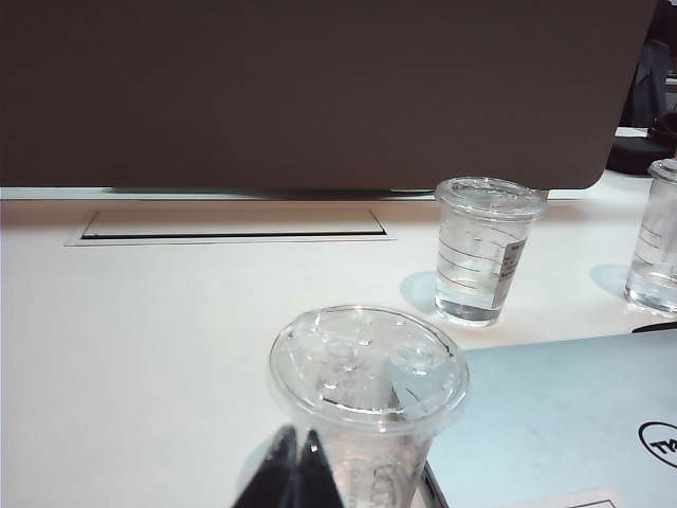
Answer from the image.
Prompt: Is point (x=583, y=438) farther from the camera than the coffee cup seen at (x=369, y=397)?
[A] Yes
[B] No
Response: [A]

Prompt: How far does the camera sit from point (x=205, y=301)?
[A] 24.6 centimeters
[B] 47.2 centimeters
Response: [B]

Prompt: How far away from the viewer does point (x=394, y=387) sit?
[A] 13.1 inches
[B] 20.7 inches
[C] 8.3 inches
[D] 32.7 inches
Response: [C]

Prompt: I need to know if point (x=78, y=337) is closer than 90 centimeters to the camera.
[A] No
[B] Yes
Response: [B]

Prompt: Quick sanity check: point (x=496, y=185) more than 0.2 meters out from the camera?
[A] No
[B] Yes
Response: [B]

